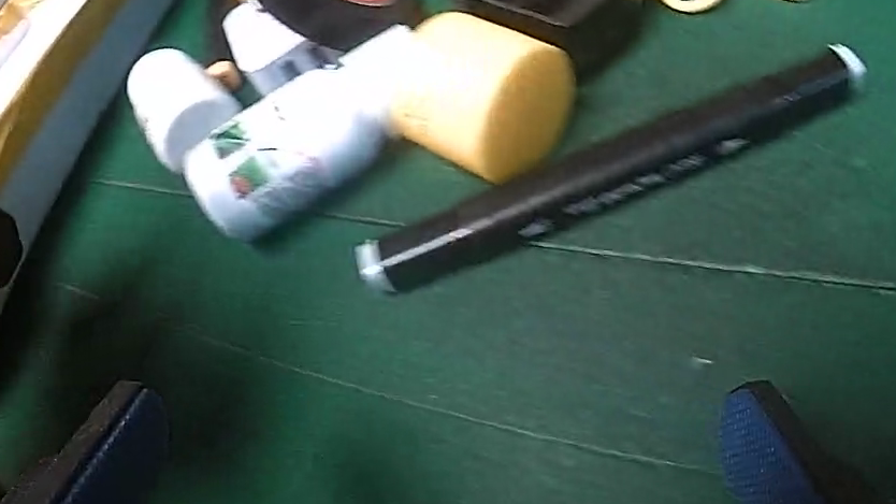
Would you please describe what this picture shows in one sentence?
A gripper's two blue-padded fingers are over a green surface with a black marker, a yellow cylinder, a white bottle and other items lying on it.
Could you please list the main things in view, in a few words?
Black marker, yellow cylinder, white bottle, gripper fingers
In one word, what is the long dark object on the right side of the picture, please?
Marker
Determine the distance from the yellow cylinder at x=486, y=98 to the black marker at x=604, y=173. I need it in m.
0.034
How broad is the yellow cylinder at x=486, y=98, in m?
0.048
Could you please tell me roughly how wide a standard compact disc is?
About 12 centimetres
